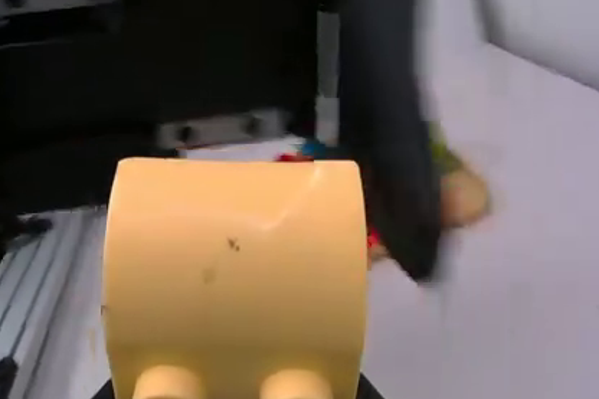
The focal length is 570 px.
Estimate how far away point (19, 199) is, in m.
0.158
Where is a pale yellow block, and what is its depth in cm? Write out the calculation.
Pixel: (235, 270)
Endpoints: (105, 333), (363, 337)
Span in the image = √((363 - 105)² + (337 - 333)²) = 258 px
True span ≈ 3.2 cm
Depth = focal length × true span / span in the image = 570 × 3.2 / 258 = 7.1 cm
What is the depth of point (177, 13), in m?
0.139
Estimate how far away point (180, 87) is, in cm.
15.0
